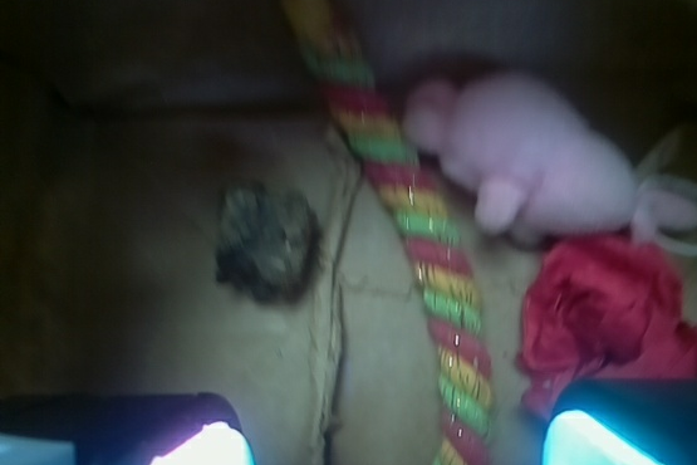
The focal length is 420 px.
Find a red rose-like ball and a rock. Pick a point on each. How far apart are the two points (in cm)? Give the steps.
Red rose-like ball: pixel (603, 312), depth ≈ 11.1 cm
Rock: pixel (266, 243), depth ≈ 12.0 cm
Difference in the image plane ≈ 9.6 cm
Depth difference = 12.0 - 11.1 = 0.9 cm
Distance = sqrt(difference in the image plane^2 + depth difference^2) = sqrt(9.6^2 + 0.9^2) = 9.6 cm
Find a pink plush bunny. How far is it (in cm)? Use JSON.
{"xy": [528, 155], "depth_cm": 12.6}
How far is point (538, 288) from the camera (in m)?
0.136
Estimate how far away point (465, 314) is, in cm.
13.4
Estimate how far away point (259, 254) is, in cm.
12.0
